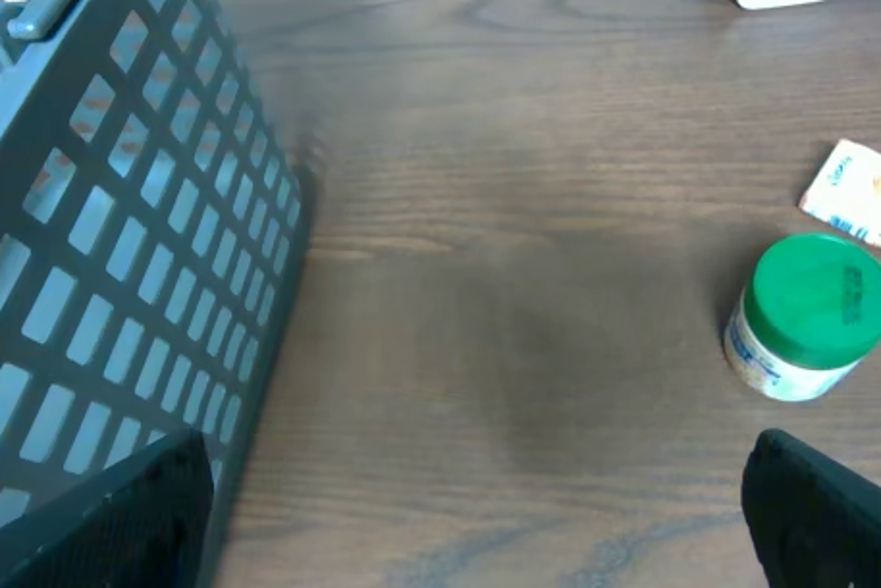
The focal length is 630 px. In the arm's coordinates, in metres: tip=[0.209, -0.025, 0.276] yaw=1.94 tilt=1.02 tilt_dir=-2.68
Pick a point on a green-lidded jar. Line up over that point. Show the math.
Green-lidded jar: at (812, 317)
Spot straight below the gripper: (547, 580)
Error right in the picture ≈ 0.138 m
Error up in the picture ≈ 0.108 m
Picture right, in the arm's axes = (cos(yaw), sin(yaw)) = (cos(1.94), sin(1.94)) = (-0.361, 0.933)
Picture up, in the arm's axes = (-sin(yaw), cos(yaw)) = (-0.933, -0.361)
Move = error right × picture right + error up × picture up = 0.138 × (-0.361, 0.933) + 0.108 × (-0.933, -0.361) = (-0.151, 0.090) m
New position = tip + move = (0.209, -0.025) + (-0.151, 0.090) = (0.058, 0.065) m
Distance to move = √((-0.151)² + 0.090²) = 0.176 m
Already lined up (within 0.02 m)? 0.176 ≥ 0.02, so no
